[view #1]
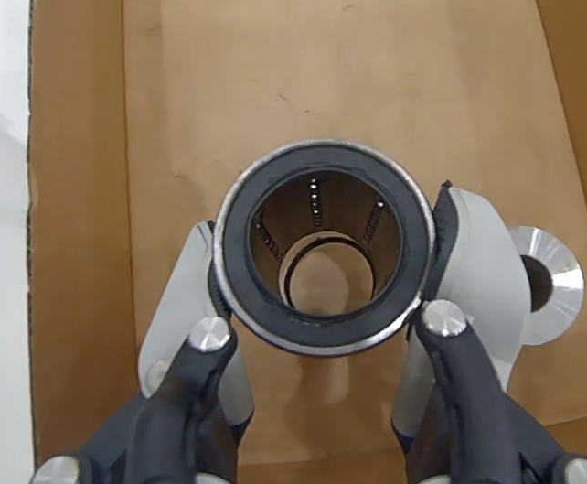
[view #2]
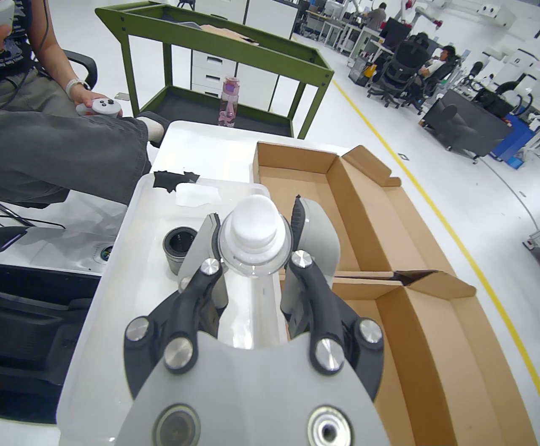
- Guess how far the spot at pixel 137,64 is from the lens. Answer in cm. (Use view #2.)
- 209.9 cm from the camera.
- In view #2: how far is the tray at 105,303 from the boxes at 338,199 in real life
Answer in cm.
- 47.2 cm or so.
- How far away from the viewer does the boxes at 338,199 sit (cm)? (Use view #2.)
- That's 49.7 cm.
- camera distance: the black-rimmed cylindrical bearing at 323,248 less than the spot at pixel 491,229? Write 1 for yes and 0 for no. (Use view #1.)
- 0
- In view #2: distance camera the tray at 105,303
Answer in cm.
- It's roughly 20.4 cm from the lens.
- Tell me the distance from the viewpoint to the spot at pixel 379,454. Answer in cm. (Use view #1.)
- Roughly 17.5 cm from the viewpoint.
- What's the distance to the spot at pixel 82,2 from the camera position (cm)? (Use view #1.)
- Maybe 17.8 cm.
